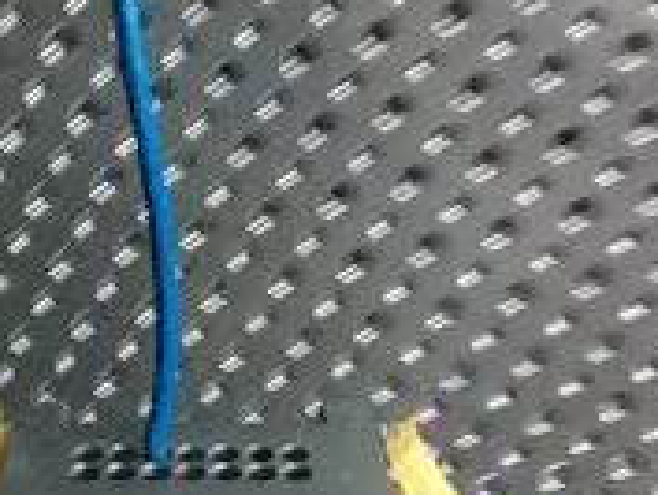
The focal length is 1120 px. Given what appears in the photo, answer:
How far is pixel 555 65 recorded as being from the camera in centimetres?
30.3

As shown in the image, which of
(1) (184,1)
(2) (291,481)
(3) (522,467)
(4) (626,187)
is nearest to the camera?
(2) (291,481)

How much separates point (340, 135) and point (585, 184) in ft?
0.22

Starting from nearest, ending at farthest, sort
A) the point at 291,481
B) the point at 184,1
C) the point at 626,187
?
the point at 291,481 → the point at 184,1 → the point at 626,187

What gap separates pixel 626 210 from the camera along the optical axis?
12.33 inches

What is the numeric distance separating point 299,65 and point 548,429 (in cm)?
13.0

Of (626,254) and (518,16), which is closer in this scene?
(518,16)

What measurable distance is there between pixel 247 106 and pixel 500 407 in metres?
0.12

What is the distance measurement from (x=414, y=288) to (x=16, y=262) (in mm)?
114

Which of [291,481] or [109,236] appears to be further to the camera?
[109,236]

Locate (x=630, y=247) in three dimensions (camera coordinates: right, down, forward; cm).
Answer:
(8.0, 0.0, 31.8)

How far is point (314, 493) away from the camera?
0.11 metres

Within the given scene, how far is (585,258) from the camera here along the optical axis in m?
0.32

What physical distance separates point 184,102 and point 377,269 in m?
0.07

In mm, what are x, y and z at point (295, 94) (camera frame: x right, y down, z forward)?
(-9, -40, 300)

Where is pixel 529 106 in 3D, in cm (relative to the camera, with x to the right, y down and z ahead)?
(5.1, -3.6, 30.3)

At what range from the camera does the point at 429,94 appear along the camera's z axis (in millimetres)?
301

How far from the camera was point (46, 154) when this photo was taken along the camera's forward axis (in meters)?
0.30

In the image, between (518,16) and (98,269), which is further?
(98,269)

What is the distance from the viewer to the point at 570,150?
1.018 feet

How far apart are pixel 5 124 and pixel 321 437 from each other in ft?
0.67

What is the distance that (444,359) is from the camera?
0.33m

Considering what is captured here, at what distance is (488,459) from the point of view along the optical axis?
0.34 meters
